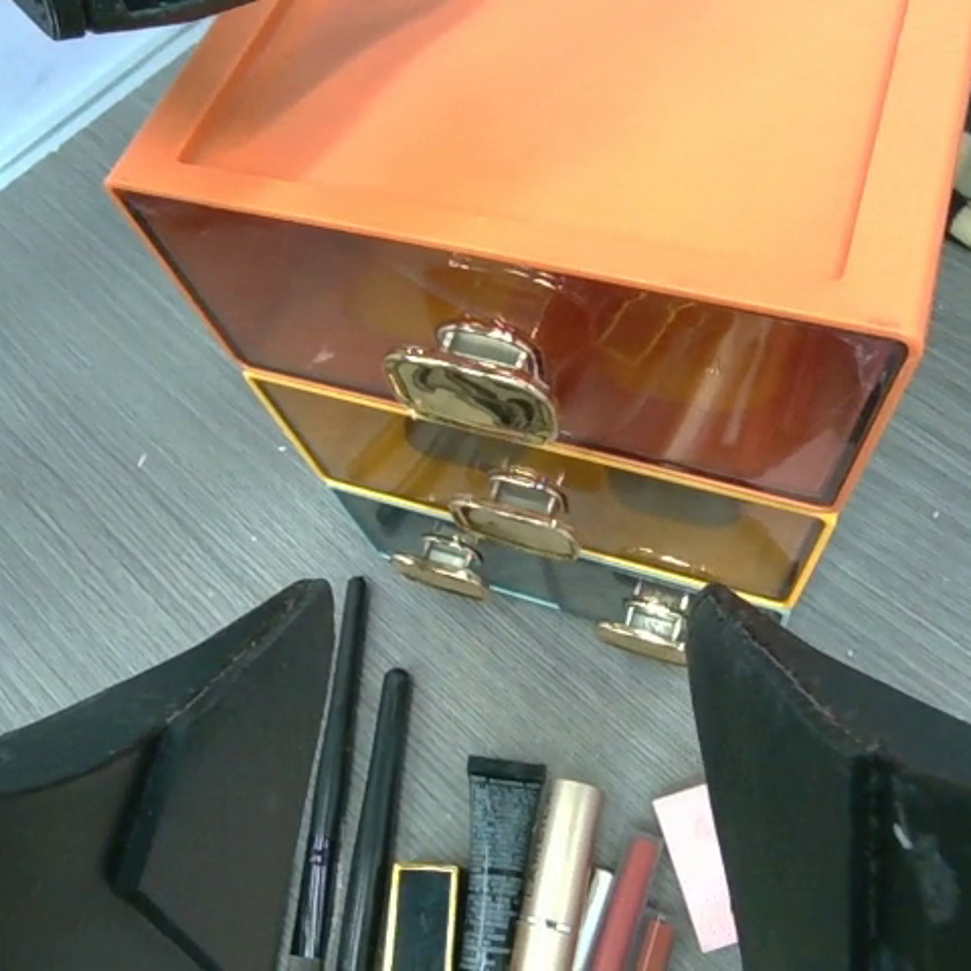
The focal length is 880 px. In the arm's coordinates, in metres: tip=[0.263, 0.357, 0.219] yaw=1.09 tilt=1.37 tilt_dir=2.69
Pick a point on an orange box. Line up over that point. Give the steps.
Orange box: pixel (547, 223)
Going straight down, the gripper lands at: (577, 791)
Gap right in the image ≈ 0.010 m (as if seen from straight overhead; perspective puts the point's pixel left of the landing spot)
Gap up in the image ≈ 0.067 m
Image right, in the arm's axes = (cos(yaw), sin(yaw)) = (cos(1.09), sin(1.09)) = (0.462, 0.887)
Image up, in the arm's axes = (-sin(yaw), cos(yaw)) = (-0.887, 0.462)
Move = gap right * image right + gap up * image up = 0.010 * (0.462, 0.887) + 0.067 * (-0.887, 0.462) = (-0.055, 0.040) m
Target = tip + move = (0.263, 0.357) + (-0.055, 0.040) = (0.208, 0.397) m
Distance to move = sqrt((-0.055)^2 + 0.040^2) = 0.068 m
Lined up before moving (within 0.02 m)? 0.068 >= 0.02, so no
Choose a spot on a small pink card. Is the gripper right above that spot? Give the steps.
Small pink card: pixel (684, 808)
Going straight down, the gripper lands at: (577, 791)
Gap right in the image ≈ 0.037 m
Gap up in the image ≈ -0.006 m
Image right, in the arm's axes = (cos(yaw), sin(yaw)) = (cos(1.09), sin(1.09)) = (0.462, 0.887)
Image up, in the arm's axes = (-sin(yaw), cos(yaw)) = (-0.887, 0.462)
Move = gap right * image right + gap up * image up = 0.037 * (0.462, 0.887) + (-0.006) * (-0.887, 0.462) = (0.022, 0.030) m
Target = tip + move = (0.263, 0.357) + (0.022, 0.030) = (0.285, 0.387) m
Distance to move = sqrt(0.022^2 + 0.030^2) = 0.037 m
Lined up (within 0.02 m)? 0.037 >= 0.02, so no
